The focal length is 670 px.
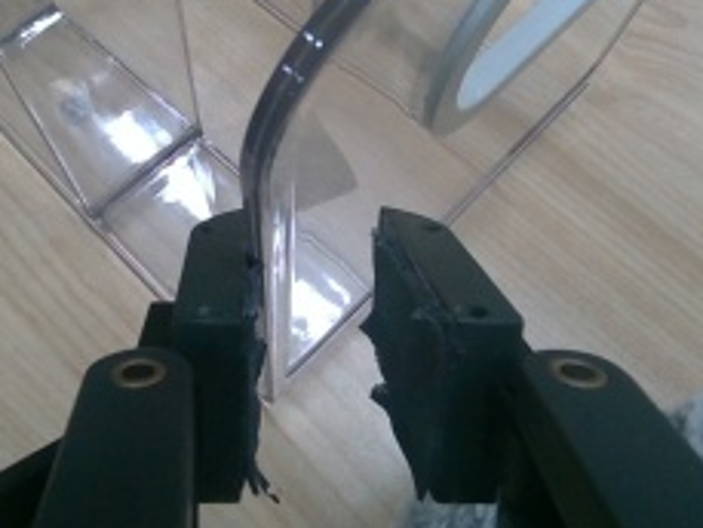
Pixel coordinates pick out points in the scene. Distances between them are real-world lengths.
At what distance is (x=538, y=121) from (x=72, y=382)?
0.555 ft

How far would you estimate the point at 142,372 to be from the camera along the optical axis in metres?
0.070

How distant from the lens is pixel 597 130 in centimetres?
22.9

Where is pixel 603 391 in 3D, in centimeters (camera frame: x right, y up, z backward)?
(2.5, -1.3, -7.2)

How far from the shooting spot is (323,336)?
19.5cm

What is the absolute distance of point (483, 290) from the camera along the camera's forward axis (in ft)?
0.280

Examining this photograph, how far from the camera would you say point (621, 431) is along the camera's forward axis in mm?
67

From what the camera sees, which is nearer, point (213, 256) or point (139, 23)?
point (213, 256)

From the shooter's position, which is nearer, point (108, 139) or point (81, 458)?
point (81, 458)

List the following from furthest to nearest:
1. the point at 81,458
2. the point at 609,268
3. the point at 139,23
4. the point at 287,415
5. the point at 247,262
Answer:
the point at 139,23 > the point at 609,268 > the point at 287,415 > the point at 247,262 > the point at 81,458

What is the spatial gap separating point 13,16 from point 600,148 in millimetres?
213

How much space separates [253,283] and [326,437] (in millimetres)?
109

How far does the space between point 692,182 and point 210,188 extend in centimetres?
15.2

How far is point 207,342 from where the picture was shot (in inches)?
2.91

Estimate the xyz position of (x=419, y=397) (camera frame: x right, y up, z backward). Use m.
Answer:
(0.008, -0.016, -0.086)

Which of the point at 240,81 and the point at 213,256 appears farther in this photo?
the point at 240,81

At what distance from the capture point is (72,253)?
198mm

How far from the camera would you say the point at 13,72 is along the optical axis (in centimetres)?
22.3

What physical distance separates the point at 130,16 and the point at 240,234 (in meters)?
0.180

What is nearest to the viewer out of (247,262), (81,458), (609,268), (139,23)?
(81,458)

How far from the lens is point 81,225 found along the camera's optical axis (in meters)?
0.202

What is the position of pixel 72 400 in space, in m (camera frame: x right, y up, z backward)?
(-0.079, -0.039, -0.182)

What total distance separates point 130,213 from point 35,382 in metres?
0.058
